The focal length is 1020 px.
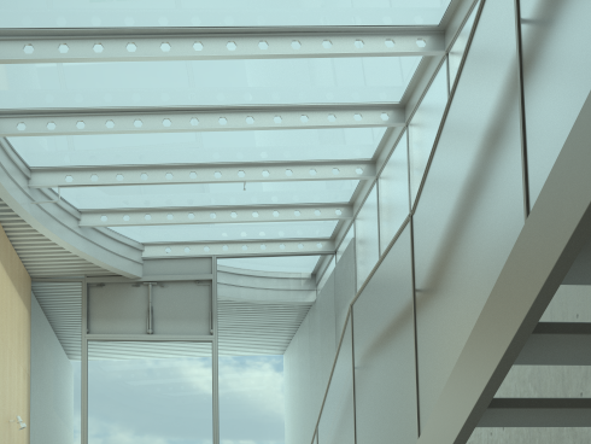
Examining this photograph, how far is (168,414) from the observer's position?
15591 millimetres

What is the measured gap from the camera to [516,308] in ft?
9.94

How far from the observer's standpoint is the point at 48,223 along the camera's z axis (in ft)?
44.6

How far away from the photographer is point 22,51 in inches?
386

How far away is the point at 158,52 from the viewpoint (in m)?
9.95

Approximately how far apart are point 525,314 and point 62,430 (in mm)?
13370

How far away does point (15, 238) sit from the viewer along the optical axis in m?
14.0

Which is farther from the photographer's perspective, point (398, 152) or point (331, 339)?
point (331, 339)

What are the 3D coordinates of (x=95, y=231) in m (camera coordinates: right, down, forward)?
(-2.86, 0.17, 15.16)

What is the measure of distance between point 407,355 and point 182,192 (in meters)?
9.97

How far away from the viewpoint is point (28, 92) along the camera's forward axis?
11.0 metres

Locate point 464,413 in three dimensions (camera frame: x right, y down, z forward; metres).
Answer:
(0.59, 0.66, 3.50)

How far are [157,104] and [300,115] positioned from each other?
5.11 ft

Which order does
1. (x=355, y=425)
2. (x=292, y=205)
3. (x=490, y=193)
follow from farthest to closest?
(x=292, y=205) > (x=355, y=425) > (x=490, y=193)

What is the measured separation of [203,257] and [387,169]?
4.56 meters

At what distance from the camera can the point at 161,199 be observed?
47.4ft

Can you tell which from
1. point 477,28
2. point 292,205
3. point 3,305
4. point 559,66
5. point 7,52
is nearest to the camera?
point 559,66

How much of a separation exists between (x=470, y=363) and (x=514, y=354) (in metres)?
0.36

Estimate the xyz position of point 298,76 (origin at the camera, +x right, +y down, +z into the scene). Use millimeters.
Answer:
(40, -1432, 11096)

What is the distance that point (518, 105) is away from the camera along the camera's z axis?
126 inches

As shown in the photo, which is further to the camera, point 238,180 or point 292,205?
point 292,205

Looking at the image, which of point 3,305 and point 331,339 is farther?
point 331,339

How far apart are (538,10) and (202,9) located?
22.4ft
